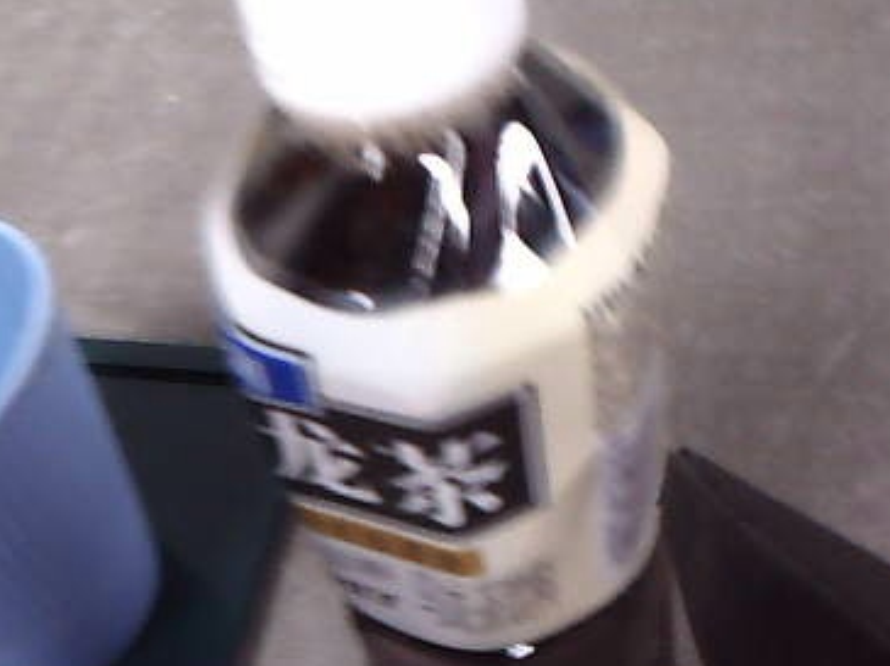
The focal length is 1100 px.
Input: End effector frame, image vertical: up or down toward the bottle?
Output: up
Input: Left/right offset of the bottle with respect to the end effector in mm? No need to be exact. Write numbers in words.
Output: right eighteen millimetres
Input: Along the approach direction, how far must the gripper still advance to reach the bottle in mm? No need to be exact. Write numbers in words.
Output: nine millimetres
